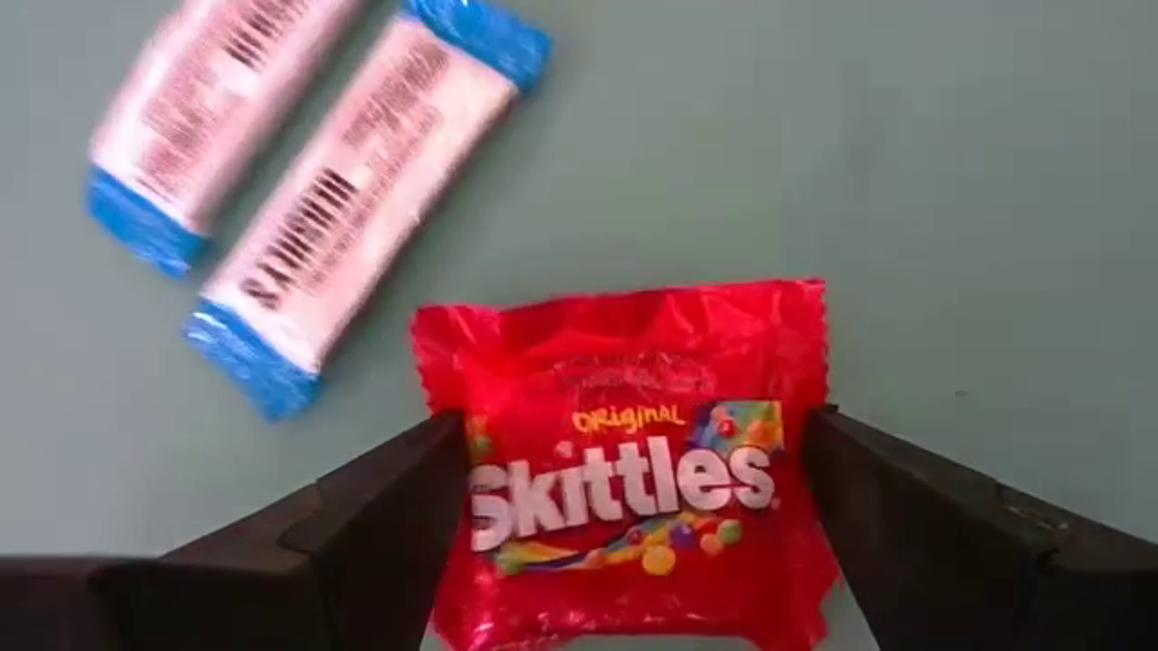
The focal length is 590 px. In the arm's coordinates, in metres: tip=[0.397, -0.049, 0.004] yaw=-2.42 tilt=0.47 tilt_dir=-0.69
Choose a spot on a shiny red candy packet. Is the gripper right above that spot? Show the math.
Shiny red candy packet: pixel (623, 460)
Going straight down, the gripper lands at: (638, 432)
Offset right in the image ≈ -0.002 m
Offset up in the image ≈ -0.004 m
Image right, in the arm's axes = (cos(yaw), sin(yaw)) = (cos(-2.42), sin(-2.42)) = (-0.751, -0.661)
Image up, in the arm's axes = (-sin(yaw), cos(yaw)) = (0.661, -0.751)
Move = offset right * image right + offset up * image up = -0.002 * (-0.751, -0.661) + (-0.004) * (0.661, -0.751) = (-0.001, 0.004) m
Target = tip + move = (0.397, -0.049) + (-0.001, 0.004) = (0.396, -0.045) m
Length of the move = sqrt((-0.001)^2 + 0.004^2) = 0.004 m
Lined up (within 0.02 m)? 0.004 < 0.02, so yes
